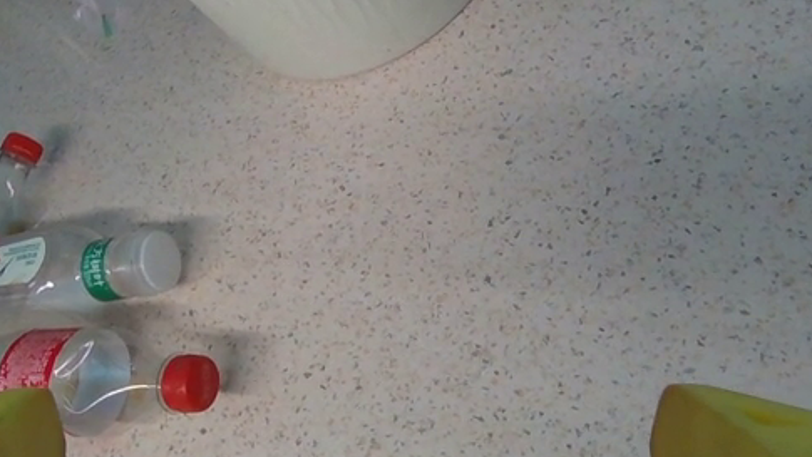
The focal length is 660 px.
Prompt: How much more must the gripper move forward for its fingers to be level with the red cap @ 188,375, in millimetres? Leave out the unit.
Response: 190

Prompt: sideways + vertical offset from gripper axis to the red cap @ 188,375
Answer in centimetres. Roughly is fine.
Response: 8 to the left and 17 down

